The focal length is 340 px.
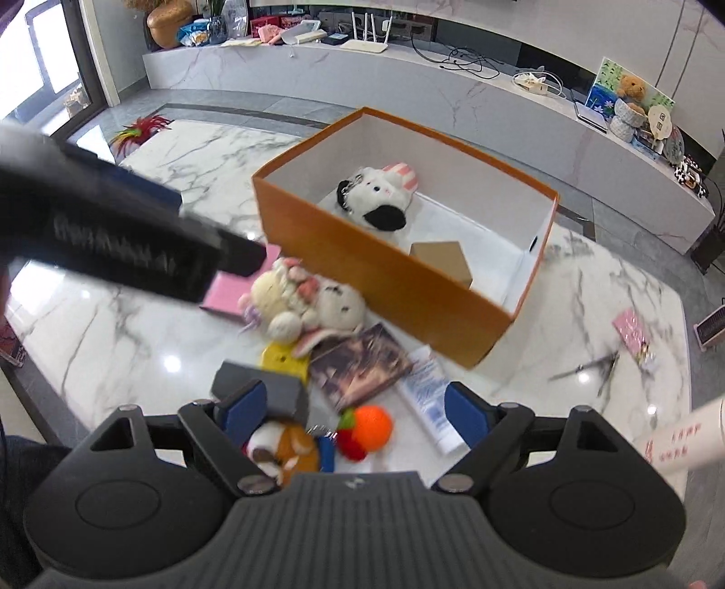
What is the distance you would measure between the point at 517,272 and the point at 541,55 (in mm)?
1394

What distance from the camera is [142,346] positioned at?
352mm

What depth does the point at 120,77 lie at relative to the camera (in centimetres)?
154.3

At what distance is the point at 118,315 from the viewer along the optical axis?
1.219ft

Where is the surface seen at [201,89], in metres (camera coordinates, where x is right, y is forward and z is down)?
(-0.993, 1.626, -1.359)

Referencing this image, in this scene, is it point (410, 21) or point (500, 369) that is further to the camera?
point (410, 21)

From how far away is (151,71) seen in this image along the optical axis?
5.302ft

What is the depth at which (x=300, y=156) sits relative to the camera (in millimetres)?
380

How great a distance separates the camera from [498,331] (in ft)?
0.911

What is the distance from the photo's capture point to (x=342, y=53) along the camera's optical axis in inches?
46.66

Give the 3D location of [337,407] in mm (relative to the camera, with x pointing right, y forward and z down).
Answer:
(-21, 303, 92)

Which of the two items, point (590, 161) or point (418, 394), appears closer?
point (418, 394)

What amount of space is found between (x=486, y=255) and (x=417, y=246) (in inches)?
4.78

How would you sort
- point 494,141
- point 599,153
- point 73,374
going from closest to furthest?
1. point 73,374
2. point 599,153
3. point 494,141

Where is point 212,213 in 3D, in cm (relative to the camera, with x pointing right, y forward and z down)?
(-22.5, 46.8, -14.2)

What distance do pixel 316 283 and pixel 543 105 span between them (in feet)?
4.145

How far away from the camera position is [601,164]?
104.4 cm

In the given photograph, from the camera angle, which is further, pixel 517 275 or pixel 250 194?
pixel 250 194

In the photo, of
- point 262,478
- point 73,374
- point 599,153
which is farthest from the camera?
point 599,153

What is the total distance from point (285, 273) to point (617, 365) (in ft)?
1.430

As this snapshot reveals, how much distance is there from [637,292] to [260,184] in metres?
0.582

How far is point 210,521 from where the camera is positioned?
4.4cm

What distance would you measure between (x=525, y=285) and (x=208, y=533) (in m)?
0.298
